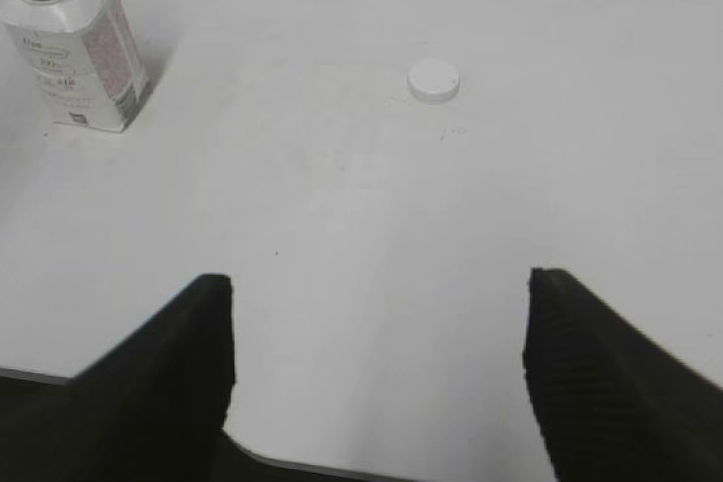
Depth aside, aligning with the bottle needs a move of 182 mm left and 5 mm up.
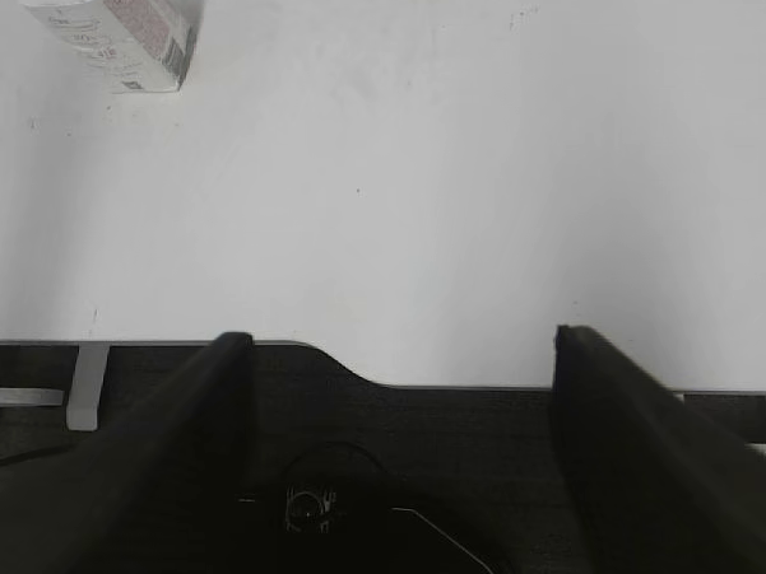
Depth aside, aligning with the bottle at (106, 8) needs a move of 163 mm left and 48 mm up.
